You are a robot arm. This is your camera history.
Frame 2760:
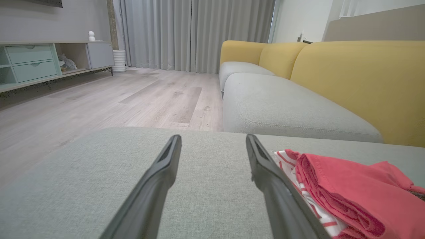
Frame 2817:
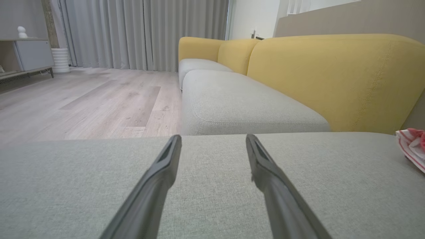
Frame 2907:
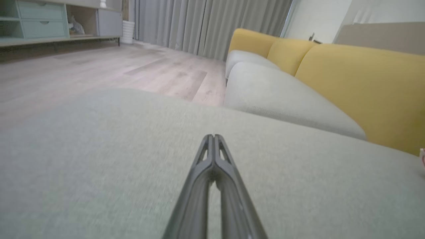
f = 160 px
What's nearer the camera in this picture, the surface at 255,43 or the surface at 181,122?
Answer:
The surface at 181,122.
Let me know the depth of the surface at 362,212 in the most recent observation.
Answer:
Around 20 cm.
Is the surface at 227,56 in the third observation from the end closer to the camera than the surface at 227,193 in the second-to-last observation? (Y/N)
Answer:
N.
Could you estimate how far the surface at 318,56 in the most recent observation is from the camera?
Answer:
Around 122 cm.
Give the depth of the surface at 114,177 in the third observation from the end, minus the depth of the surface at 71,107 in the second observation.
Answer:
-108 cm.
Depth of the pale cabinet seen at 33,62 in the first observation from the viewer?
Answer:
Around 135 cm.
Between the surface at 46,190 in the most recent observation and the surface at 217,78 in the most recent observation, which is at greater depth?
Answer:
The surface at 217,78 in the most recent observation.
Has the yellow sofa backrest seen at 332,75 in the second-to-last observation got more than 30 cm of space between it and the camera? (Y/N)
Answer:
Y.
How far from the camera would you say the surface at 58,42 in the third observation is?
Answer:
Around 194 cm.
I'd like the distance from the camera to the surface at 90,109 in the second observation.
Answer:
Around 129 cm.
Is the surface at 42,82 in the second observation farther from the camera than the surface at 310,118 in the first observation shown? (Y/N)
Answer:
Y.
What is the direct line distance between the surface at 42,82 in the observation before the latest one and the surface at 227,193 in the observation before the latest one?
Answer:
Around 277 cm.
